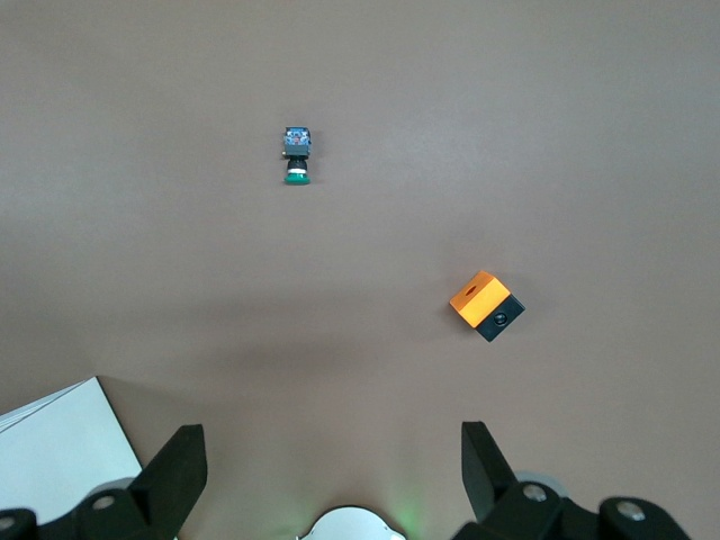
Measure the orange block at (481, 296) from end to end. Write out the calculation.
Actual size ≈ 7.2 cm
Endpoints: (461, 316), (498, 280)
Size in the image = √((498 − 461)² + (316 − 280)²) = 52 px
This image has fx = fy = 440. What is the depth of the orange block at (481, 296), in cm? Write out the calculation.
Depth = focal length × actual size ÷ size in the image = 440 × 7.2 ÷ 52 = 60.9 cm
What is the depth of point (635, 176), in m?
0.65
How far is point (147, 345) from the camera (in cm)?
71.1
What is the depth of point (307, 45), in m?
0.64
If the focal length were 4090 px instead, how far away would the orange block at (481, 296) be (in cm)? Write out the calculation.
Depth = focal length × actual size ÷ size in the image = 4090 × 7.2 ÷ 52 = 566.3 cm
